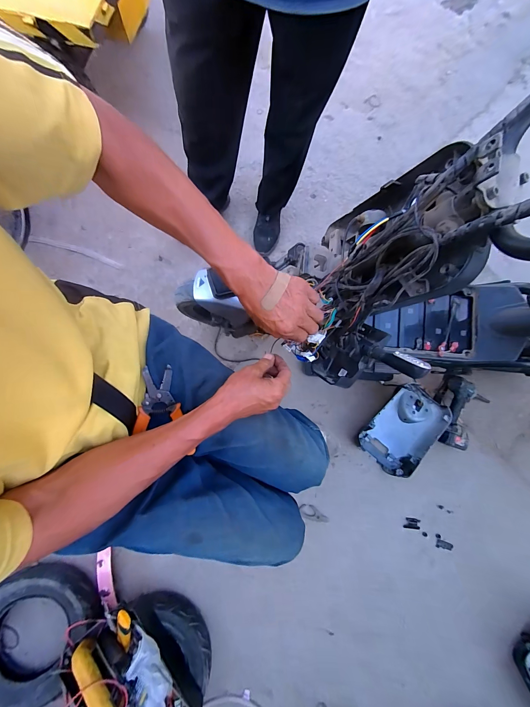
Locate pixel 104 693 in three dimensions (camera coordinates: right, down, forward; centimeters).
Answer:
(-35.7, 75.5, 58.6)

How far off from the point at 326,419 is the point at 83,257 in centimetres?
112.1

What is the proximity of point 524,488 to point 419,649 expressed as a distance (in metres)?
0.612

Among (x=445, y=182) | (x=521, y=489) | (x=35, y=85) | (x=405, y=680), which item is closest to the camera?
(x=35, y=85)

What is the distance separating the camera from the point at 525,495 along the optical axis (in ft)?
3.056

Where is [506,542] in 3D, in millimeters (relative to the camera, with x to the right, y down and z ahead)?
(771, 607, 880)

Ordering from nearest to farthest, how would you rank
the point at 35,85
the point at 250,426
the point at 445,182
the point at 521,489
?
the point at 35,85 < the point at 445,182 < the point at 250,426 < the point at 521,489

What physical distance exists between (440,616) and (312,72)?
1.483 meters

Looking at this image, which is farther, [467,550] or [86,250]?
[86,250]

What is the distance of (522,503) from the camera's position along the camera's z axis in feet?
3.024

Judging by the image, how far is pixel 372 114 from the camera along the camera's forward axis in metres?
1.342

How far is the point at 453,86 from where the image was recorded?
1.385 metres

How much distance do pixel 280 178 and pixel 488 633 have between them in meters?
1.525

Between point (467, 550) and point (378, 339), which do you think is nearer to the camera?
point (378, 339)

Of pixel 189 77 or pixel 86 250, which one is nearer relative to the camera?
pixel 189 77

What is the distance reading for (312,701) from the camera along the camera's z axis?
73.7 cm

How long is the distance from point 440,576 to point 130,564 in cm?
94.8

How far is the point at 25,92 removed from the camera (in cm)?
22.8

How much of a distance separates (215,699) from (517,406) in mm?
1356

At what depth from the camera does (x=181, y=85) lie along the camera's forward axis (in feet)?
2.233

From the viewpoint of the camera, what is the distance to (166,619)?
28.36 inches

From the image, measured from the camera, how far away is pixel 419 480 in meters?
0.943

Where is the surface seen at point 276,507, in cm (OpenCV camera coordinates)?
(2.0, 26.6, 47.0)
